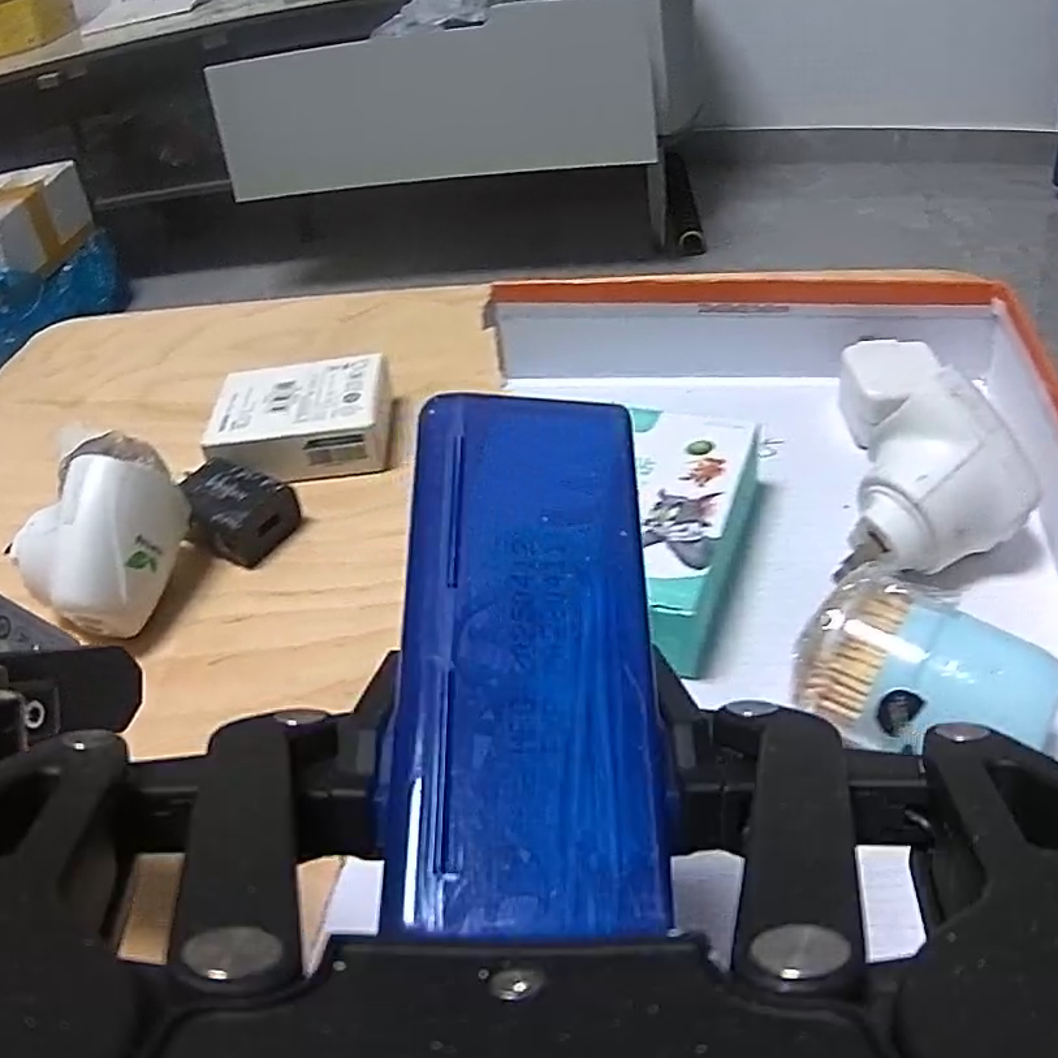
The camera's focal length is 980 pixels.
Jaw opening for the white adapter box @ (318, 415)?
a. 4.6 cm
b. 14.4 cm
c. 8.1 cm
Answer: c. 8.1 cm
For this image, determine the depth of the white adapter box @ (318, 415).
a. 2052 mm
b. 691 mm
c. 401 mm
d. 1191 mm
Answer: c. 401 mm
